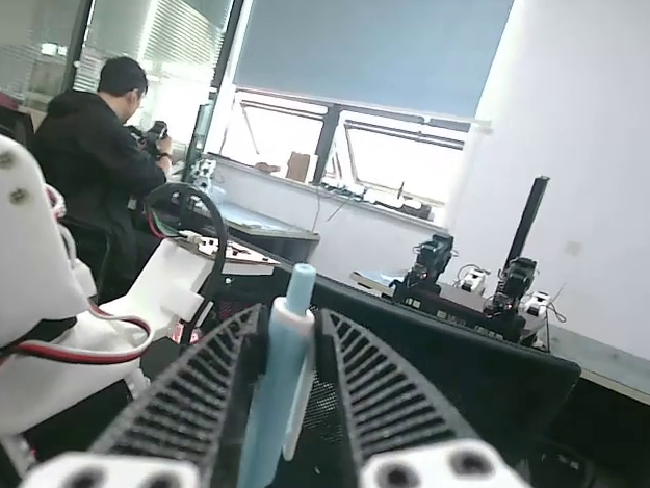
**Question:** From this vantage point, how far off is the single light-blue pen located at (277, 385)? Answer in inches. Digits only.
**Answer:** 5.1

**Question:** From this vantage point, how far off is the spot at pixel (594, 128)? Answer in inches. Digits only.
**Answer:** 79.8

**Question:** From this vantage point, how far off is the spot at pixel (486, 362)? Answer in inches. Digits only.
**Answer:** 18.2

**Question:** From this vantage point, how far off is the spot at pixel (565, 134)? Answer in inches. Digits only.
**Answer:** 82.1

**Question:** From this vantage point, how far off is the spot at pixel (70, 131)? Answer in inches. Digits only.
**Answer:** 64.1

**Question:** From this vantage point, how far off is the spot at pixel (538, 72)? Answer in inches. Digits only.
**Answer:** 84.4

